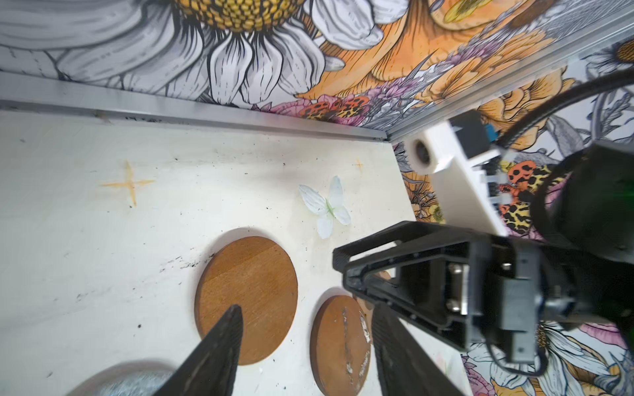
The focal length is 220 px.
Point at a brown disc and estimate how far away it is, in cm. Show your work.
Location: (249, 278)
Edges: (206, 267), (290, 327)
Apparent span = sqrt((290 - 206)^2 + (327 - 267)^2) = 103 px
Real span ≈ 10.8 cm
Depth = focal length * real span / apparent span = 220 * 10.8 / 103 = 23.1 cm
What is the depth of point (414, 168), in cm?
18.5
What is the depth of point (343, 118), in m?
0.471
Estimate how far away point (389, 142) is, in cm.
66.0
